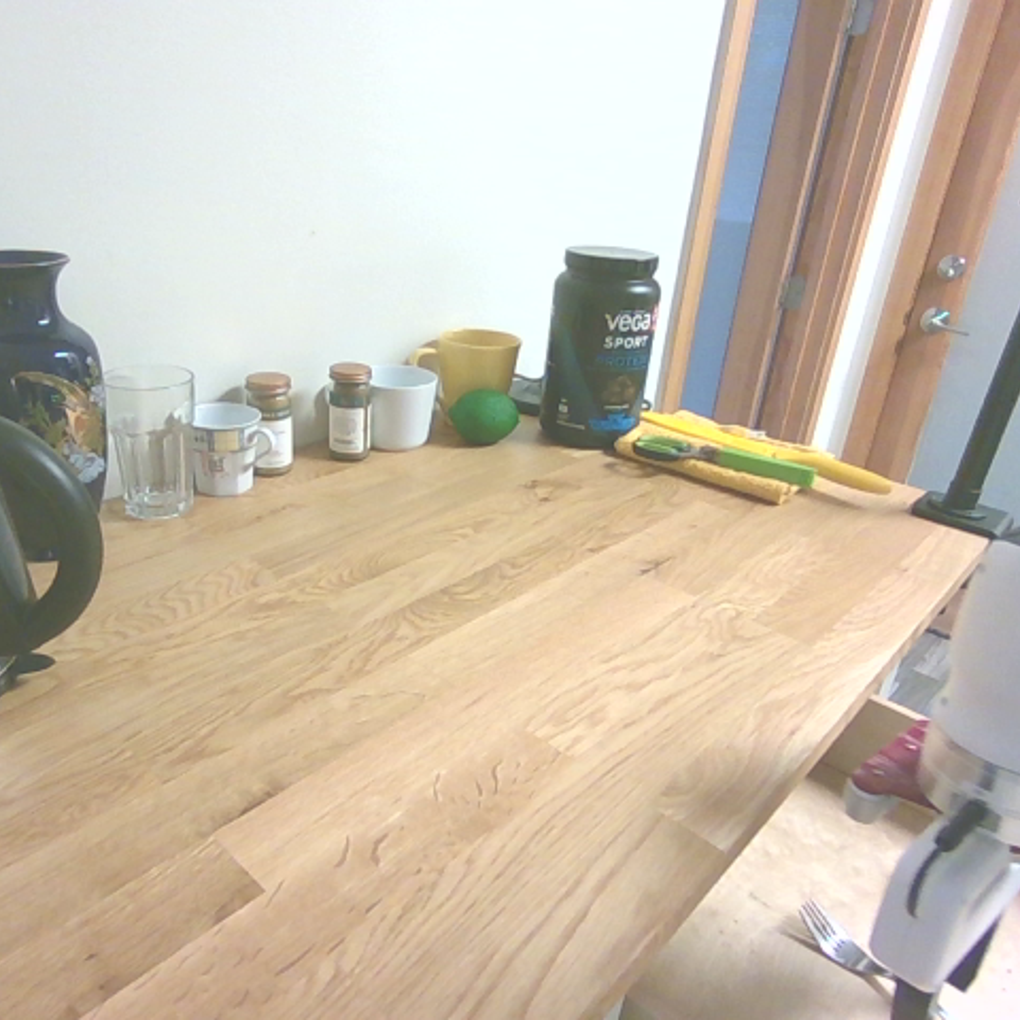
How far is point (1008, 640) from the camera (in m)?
0.433
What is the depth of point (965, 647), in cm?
45.7
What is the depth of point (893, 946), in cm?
45.9
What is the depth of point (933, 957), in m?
0.443
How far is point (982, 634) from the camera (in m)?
0.446
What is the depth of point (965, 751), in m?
0.462
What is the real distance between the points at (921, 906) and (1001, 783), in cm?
8.0
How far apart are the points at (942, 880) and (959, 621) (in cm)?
13.9
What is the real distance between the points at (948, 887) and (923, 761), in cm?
7.7
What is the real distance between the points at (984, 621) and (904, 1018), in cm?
27.6
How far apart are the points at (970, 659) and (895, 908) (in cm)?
14.3
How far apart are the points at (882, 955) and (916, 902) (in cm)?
4.9
